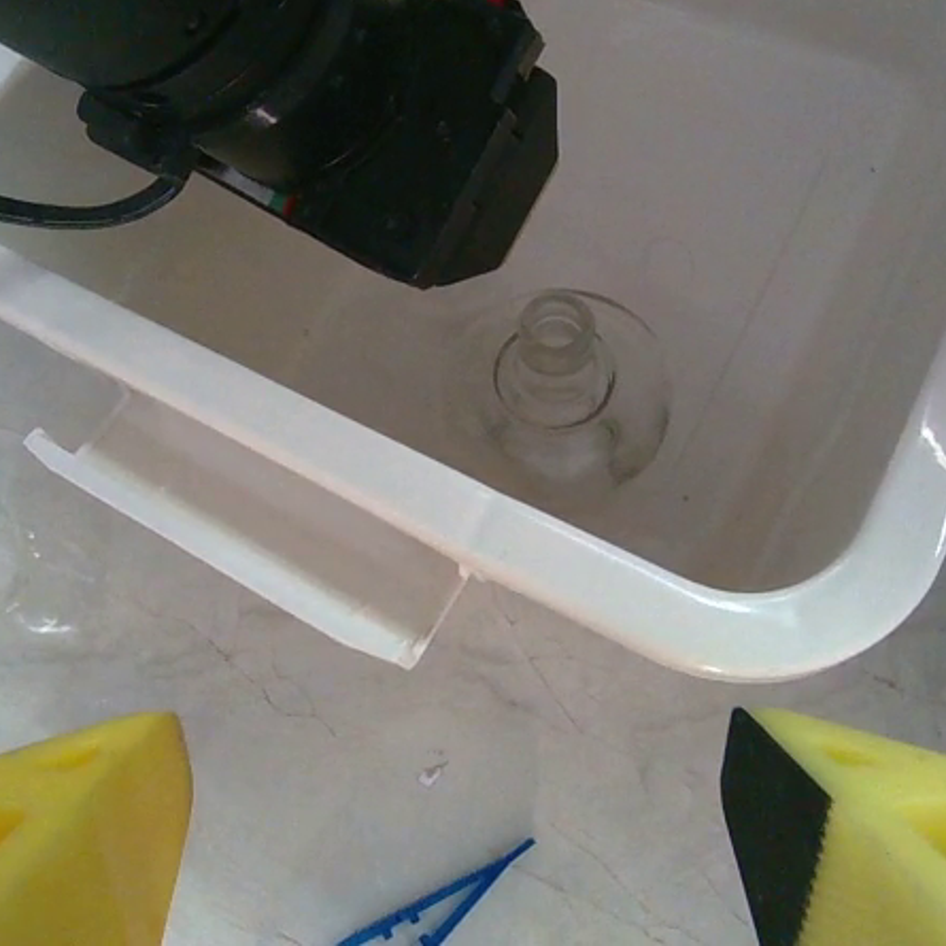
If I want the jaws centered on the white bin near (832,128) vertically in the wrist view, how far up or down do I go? 3.5 centimeters up
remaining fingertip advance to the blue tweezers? about 11.6 centimeters
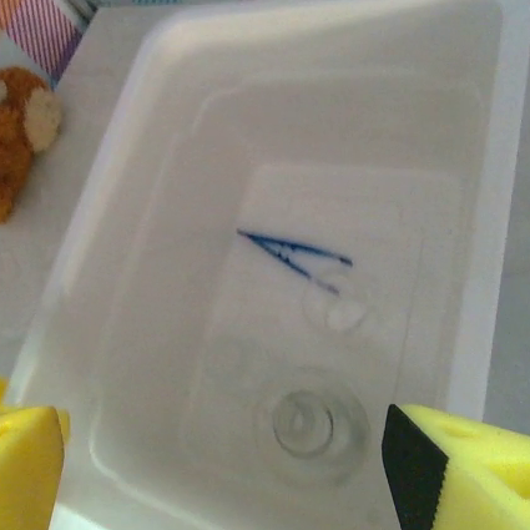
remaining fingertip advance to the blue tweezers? about 31.7 centimeters
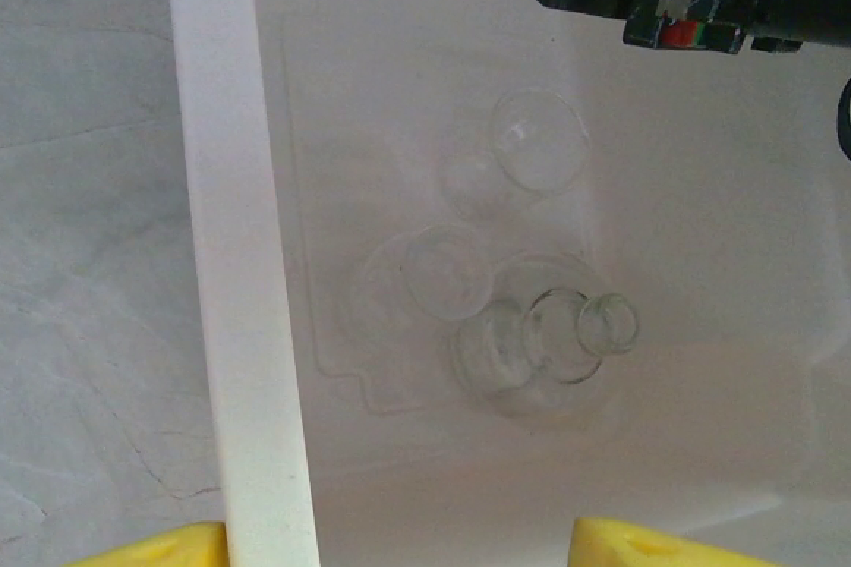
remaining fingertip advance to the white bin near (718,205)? about 17.9 centimeters
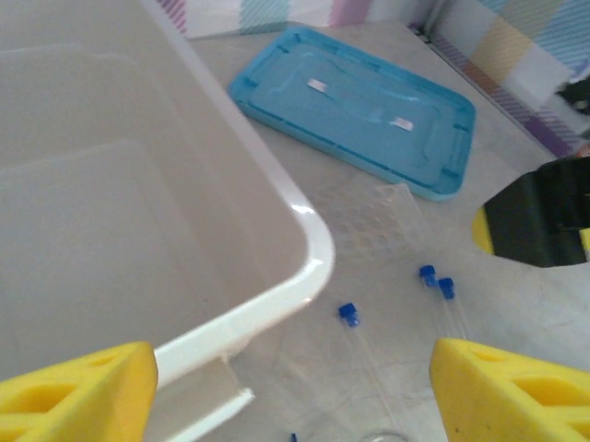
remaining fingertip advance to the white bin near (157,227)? about 25.2 centimeters
